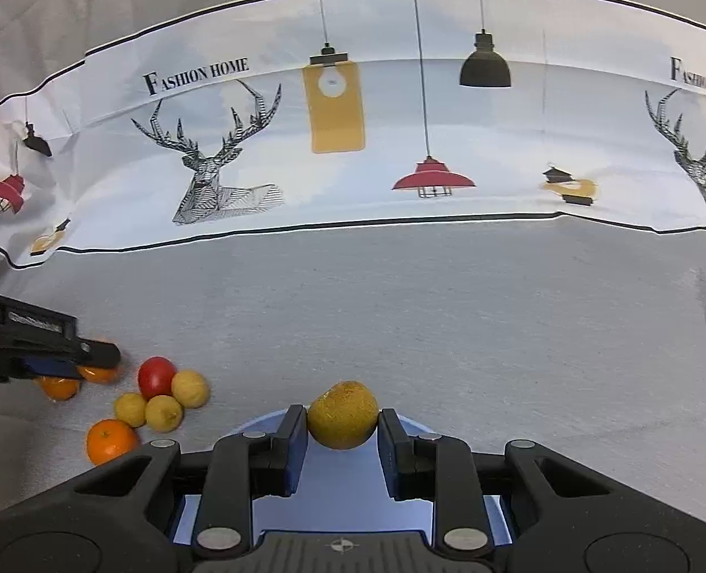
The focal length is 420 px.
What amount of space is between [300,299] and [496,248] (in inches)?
6.54

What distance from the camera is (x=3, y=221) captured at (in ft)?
1.248

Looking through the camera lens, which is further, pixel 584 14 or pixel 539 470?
pixel 584 14

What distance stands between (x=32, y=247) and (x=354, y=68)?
1.507 ft

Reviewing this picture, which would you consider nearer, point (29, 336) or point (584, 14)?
point (29, 336)

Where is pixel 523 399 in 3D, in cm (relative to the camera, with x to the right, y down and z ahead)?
(11.1, 7.2, 25.0)

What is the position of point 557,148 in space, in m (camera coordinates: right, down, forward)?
(0.230, -0.160, 0.416)

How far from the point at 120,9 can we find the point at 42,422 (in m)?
0.446

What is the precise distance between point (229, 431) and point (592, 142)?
1.550ft

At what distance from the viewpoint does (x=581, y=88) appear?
379 millimetres

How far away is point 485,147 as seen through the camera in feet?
1.398

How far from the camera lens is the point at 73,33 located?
0.363 metres

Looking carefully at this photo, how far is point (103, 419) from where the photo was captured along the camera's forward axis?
0.245 meters

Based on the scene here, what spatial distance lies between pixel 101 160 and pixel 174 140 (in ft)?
0.373

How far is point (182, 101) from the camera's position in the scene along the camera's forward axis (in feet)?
1.430

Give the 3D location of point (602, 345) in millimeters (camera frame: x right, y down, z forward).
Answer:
(183, 40, 265)

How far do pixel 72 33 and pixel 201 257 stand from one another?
360 mm

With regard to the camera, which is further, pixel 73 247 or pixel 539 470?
pixel 73 247

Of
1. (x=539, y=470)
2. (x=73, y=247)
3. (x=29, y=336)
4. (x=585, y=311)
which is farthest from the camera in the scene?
(x=73, y=247)

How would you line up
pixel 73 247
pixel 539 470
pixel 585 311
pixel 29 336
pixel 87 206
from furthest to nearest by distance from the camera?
pixel 87 206, pixel 73 247, pixel 585 311, pixel 29 336, pixel 539 470

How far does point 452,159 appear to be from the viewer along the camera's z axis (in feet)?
1.384

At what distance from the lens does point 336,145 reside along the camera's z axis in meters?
0.449

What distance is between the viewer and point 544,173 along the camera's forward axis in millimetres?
397
